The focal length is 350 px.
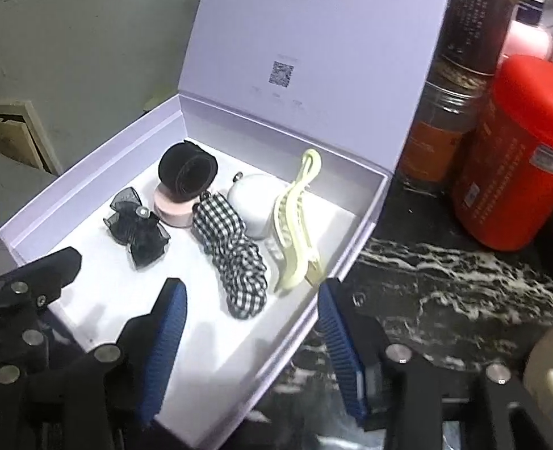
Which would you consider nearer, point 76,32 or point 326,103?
point 326,103

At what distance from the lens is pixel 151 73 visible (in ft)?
1.636

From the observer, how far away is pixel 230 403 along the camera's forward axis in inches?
8.01

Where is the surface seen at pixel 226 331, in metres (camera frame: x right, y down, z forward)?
(-0.034, 0.075, 0.234)

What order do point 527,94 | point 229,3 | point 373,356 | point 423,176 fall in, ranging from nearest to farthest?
1. point 373,356
2. point 527,94
3. point 229,3
4. point 423,176

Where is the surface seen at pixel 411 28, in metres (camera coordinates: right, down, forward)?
(0.100, -0.138, 0.209)

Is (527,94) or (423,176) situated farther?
(423,176)

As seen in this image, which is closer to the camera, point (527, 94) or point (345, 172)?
point (527, 94)

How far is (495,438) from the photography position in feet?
0.167

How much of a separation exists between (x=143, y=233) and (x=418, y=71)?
234 millimetres

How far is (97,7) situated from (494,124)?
55.8cm

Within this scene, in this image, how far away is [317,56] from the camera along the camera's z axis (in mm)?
248

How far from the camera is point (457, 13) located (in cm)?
20.2

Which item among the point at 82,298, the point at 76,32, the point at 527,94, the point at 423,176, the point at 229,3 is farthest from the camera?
the point at 76,32

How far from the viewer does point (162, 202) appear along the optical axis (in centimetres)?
27.7

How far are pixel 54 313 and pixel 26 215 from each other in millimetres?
82

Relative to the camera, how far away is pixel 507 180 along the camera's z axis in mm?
225

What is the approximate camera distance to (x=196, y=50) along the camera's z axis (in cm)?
29.8

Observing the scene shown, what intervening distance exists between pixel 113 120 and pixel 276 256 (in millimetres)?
506

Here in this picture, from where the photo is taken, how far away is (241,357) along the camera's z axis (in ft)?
0.732

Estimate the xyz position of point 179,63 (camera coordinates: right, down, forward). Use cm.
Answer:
(-14.5, -24.3, 47.5)

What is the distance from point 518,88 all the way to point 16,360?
0.301 meters

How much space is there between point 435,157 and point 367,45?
0.389 feet
